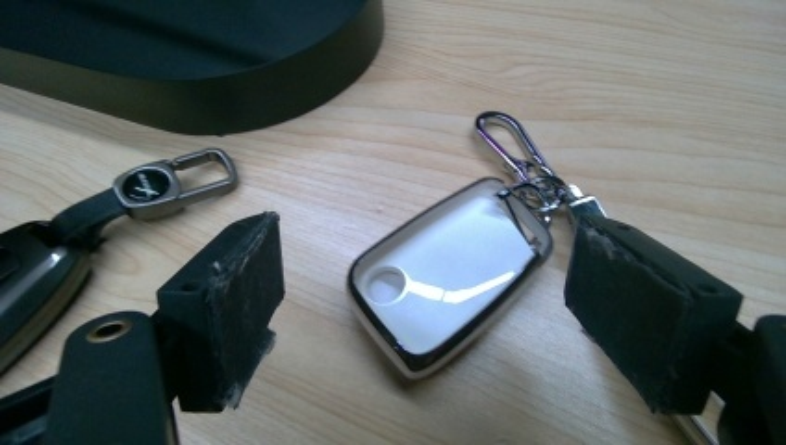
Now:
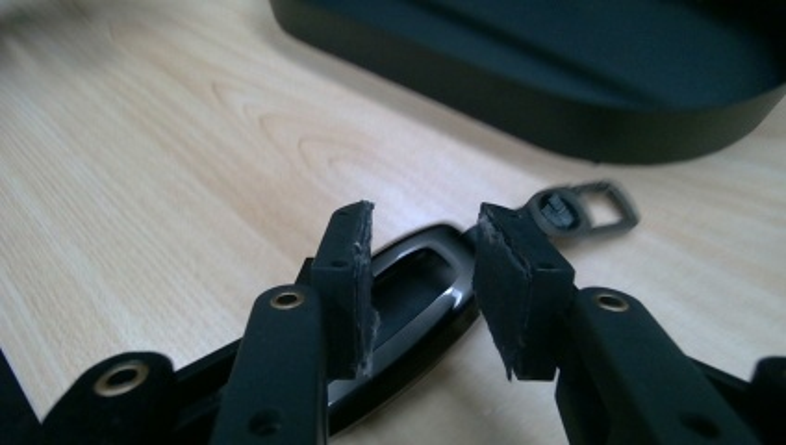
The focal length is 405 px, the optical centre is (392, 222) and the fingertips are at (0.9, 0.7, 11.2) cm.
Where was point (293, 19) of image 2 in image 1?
out of view
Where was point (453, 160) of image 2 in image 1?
[88, 160]
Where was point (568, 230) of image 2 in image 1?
[153, 200]
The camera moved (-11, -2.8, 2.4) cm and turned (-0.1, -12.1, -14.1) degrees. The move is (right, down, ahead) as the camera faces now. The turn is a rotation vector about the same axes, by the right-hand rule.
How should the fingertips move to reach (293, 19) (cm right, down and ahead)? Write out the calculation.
Match in image 1: out of view, so can't triangulate
Depth by eye ≈ 22.7 cm
Right of the camera = (x - centre x) * depth / focal length = (293 - 392) * 22.7 / 405 = -5.5 cm
Down from the camera = (y - centre y) * depth / focal length = (19 - 222) * 22.7 / 405 = -11.4 cm
From the fingertips = (right, down, depth) - fingertips = (-5.5, -11.4, 22.7) - (0.9, 0.7, 11.2) = (-6.4, -12.1, 11.5) cm
If I closed now, would that point be between the fingertips? no
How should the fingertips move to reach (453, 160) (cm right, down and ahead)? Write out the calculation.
Match in image 1: (88, 160)
Lens distortion: small
Without the rotation = (88, 160) rotated by (0.1, 12.1, 14.1) degrees = (225, 112)
Parallax in x = 225 - 453 = -228 px
Pixels from centre = 225 - 392 = -167 px
Depth = (focal length * move right - pixels from centre * move ahead) / parallax = (405 * (-11) - (-167) * 2.4) / (-228) = (-4455 - (-400.8)) / (-228) = -4054.2 / (-228) = 17.8 cm
Right of the camera = (x - centre x) * depth / focal length = (453 - 392) * 17.8 / 405 = 2.7 cm
Down from the camera = (y - centre y) * depth / focal length = (160 - 222) * 17.8 / 405 = -2.7 cm
From the fingertips = (right, down, depth) - fingertips = (2.7, -2.7, 17.8) - (0.9, 0.7, 11.2) = (1.8, -3.4, 6.6) cm
If I closed now, would that point be between the fingertips? no
